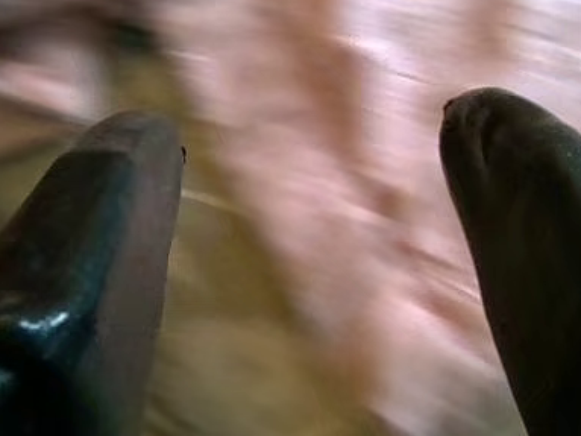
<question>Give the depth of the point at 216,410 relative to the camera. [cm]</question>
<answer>24.2 centimeters</answer>
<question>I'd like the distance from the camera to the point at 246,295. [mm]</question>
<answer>236 millimeters</answer>
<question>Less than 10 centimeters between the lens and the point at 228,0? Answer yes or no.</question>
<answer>no</answer>
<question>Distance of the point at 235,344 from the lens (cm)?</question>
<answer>23.6 centimeters</answer>
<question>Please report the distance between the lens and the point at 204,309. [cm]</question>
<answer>24.4 centimeters</answer>
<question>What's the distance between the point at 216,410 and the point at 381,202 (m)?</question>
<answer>0.105 meters</answer>
